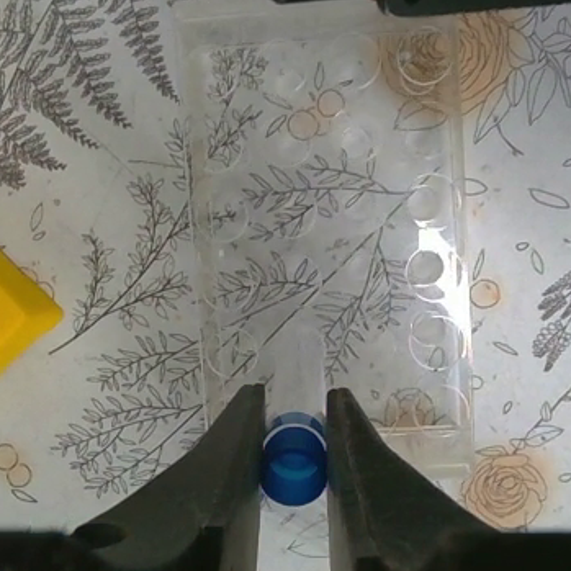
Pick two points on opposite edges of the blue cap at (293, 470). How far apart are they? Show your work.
True size ~ 1.7 cm
Endpoints: (293, 414), (293, 504)
Size in pixels = 504 - 414 = 90 px
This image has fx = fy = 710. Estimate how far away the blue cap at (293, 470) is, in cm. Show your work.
Depth = focal length * true size / size in pixels = 710 * 1.7 / 90 = 13.4 cm
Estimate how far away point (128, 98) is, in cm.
22.2
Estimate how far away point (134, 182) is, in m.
0.23
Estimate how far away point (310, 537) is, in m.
0.23
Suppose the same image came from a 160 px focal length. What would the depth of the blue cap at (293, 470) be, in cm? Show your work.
Depth = focal length * true size / size in pixels = 160 * 1.7 / 90 = 3.0 cm
